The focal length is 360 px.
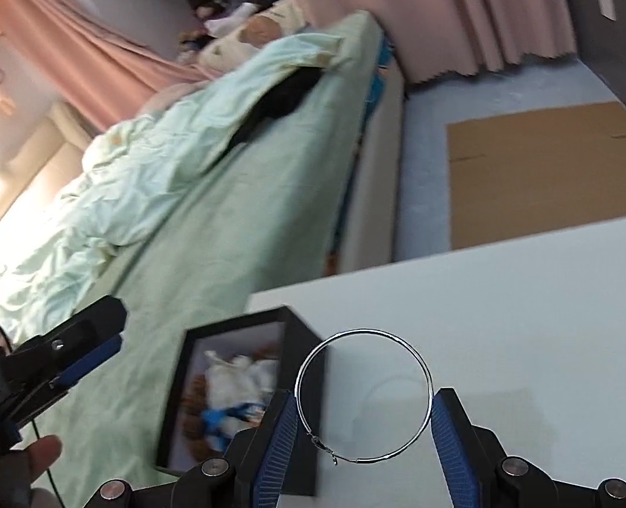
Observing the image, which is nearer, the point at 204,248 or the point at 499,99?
the point at 204,248

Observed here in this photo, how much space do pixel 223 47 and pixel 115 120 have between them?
2.797 ft

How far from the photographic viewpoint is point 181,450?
0.727 ft

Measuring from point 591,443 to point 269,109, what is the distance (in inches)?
28.37

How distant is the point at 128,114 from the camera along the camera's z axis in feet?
6.04

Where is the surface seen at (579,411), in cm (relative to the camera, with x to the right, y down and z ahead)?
(14.3, 8.1, 14.0)

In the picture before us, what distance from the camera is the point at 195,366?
0.871 feet

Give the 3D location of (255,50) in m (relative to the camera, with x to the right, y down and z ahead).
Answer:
(-0.305, -0.991, 1.525)

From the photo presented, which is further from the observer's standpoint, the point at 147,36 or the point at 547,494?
the point at 147,36

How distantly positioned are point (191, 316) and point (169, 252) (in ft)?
0.64

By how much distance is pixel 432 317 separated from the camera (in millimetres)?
233

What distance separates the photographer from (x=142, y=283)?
0.54 m

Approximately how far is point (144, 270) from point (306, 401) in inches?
17.65

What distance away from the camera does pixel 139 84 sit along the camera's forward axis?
65.93 inches

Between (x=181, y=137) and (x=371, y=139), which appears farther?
(x=181, y=137)

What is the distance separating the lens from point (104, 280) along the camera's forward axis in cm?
68.7

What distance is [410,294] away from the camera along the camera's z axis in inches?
10.04

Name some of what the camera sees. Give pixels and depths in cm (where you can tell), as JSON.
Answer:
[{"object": "hoop", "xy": [364, 395]}, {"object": "box", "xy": [240, 402], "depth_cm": 23.0}]
